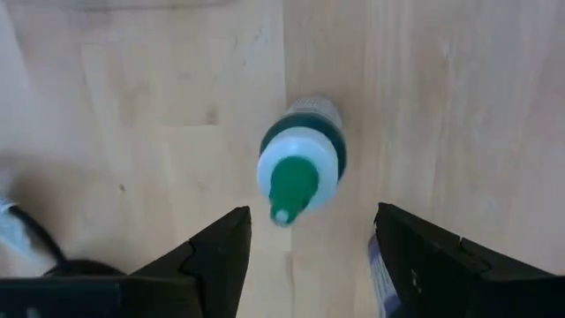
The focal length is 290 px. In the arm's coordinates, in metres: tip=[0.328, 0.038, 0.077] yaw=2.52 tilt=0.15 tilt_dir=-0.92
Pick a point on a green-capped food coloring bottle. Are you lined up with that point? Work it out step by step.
Green-capped food coloring bottle: at (300, 172)
Where the gripper would land: (319, 150)
Gap right in the image ≈ -0.003 m
Gap up in the image ≈ 0.020 m (measured parallel to the ground, though from here the point appears below the landing spot)
Image right, in the arm's axes = (cos(yaw), sin(yaw)) = (cos(2.52), sin(2.52)) = (-0.813, 0.582)
Image up, in the arm's axes = (-sin(yaw), cos(yaw)) = (-0.582, -0.813)
Move = gap right · image right + gap up · image up = -0.003 · (-0.813, 0.582) + 0.020 · (-0.582, -0.813) = (-0.009, -0.018) m
Goal = tip + move = (0.328, 0.038) + (-0.009, -0.018) = (0.319, 0.020) m
Distance to move = √((-0.009)² + (-0.018)²) = 0.02012 m
Lined up (within 0.02 m)? 0.02012 ≥ 0.02, so no
